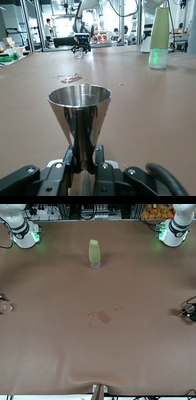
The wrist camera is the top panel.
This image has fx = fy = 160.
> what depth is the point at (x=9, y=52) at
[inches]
about 59.5 in
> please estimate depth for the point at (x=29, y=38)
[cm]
about 158.6 cm
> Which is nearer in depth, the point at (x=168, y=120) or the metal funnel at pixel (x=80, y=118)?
the metal funnel at pixel (x=80, y=118)
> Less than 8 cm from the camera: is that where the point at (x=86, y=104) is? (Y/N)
N
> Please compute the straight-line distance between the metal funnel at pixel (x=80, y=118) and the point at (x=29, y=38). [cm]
about 174.1 cm
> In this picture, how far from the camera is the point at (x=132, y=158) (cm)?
about 21.2 cm
